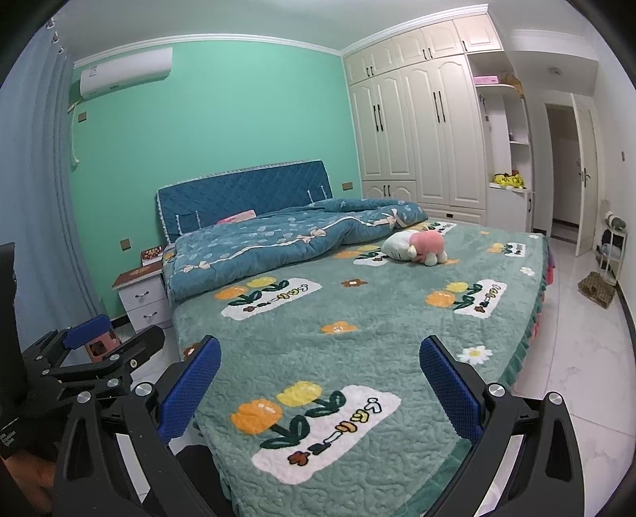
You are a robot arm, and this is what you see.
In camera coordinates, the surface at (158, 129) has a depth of 1.57 metres.
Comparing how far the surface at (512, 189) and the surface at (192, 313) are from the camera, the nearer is the surface at (192, 313).
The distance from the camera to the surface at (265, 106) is 2.08 metres.
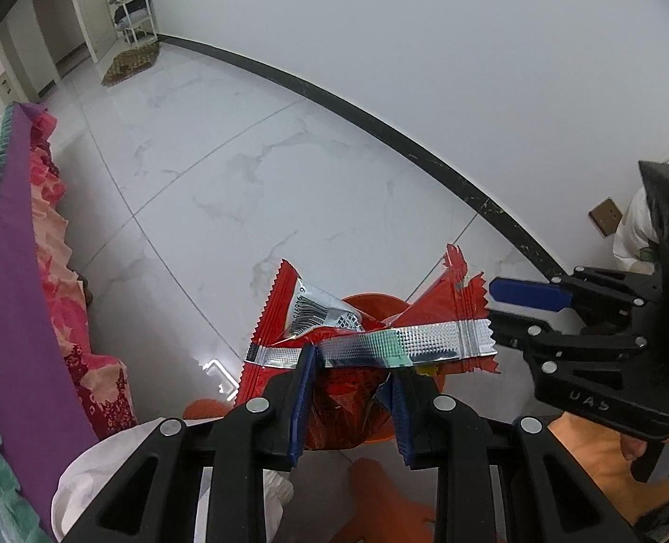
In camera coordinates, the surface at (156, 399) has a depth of 0.57 metres.
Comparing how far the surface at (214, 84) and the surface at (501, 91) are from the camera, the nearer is the surface at (501, 91).
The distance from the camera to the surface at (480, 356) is 0.08 metres.
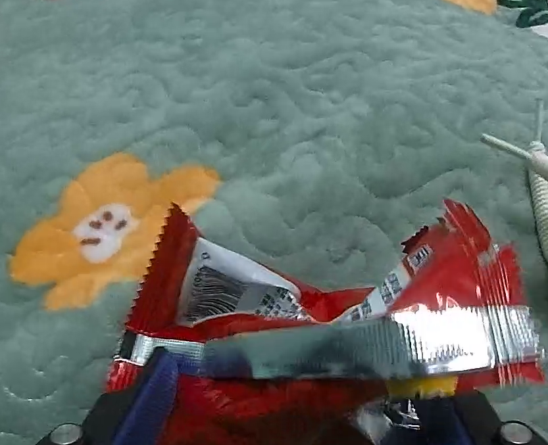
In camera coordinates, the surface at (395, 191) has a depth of 0.15 metres.
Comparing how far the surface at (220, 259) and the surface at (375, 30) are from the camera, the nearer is the surface at (220, 259).
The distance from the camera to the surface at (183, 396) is 0.09 metres.
